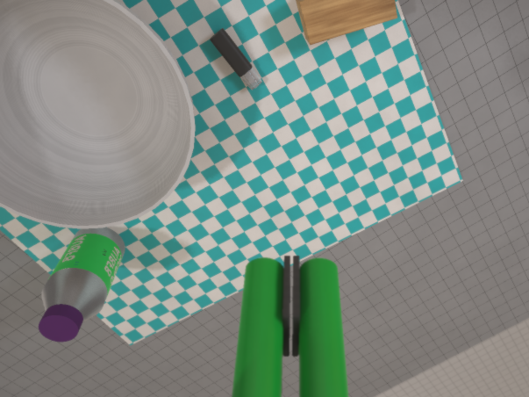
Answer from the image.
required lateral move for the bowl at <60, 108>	Left
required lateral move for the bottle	Left
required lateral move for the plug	Left
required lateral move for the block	Right
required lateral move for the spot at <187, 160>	Left
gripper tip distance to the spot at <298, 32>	30.1 cm
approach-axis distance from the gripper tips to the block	27.2 cm
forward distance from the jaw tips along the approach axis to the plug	27.5 cm
